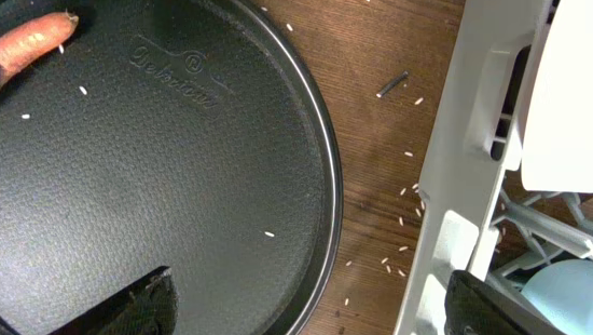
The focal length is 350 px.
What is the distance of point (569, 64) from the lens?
145mm

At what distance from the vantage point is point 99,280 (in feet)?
0.979

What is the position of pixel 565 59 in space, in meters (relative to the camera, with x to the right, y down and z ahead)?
(0.115, -0.046, 0.144)

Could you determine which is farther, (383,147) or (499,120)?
(383,147)

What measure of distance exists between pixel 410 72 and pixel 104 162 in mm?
249

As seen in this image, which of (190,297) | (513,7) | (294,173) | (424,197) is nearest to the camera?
(513,7)

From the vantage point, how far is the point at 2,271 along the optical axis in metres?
0.306

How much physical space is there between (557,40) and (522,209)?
0.122 meters

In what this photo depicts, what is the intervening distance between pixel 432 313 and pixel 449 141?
0.108m

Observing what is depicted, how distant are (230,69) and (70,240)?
0.195 metres

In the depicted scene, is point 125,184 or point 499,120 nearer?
point 499,120

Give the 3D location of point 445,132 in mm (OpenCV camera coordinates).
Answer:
(100, -23, 231)

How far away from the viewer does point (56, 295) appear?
0.305 meters

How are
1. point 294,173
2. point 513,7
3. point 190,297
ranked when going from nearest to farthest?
point 513,7 < point 294,173 < point 190,297

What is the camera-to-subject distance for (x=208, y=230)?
0.929 feet

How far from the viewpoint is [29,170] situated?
291mm

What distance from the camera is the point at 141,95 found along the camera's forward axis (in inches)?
10.76

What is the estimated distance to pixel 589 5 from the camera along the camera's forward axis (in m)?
0.140

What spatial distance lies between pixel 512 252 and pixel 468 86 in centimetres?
13.7

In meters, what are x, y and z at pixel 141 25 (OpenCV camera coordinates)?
(-0.118, -0.108, 0.266)

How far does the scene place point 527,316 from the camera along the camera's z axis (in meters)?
0.067

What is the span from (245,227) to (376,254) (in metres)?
0.106
